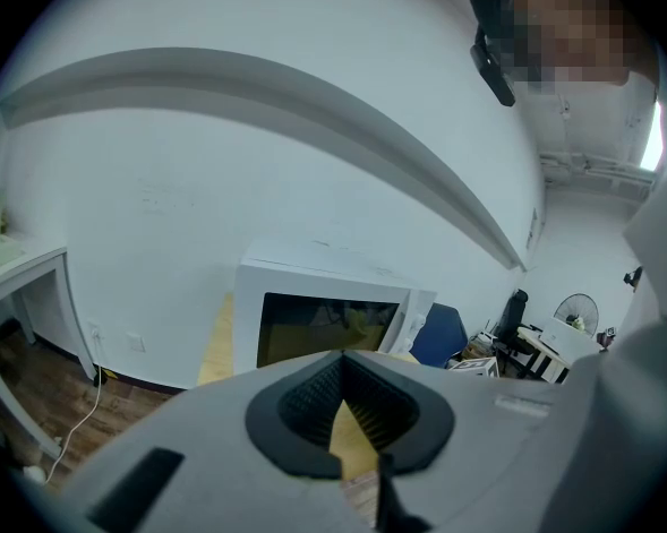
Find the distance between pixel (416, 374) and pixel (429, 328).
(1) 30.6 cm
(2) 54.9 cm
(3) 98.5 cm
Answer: 3
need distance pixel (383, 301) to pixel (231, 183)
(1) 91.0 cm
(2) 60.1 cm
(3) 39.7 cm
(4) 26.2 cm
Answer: 2
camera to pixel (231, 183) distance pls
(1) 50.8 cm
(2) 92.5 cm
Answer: 1
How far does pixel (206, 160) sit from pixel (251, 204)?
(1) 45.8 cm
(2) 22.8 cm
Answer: 2
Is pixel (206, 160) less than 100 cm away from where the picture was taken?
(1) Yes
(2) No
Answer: 1
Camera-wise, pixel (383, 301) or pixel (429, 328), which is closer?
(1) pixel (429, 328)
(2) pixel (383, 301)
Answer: 2
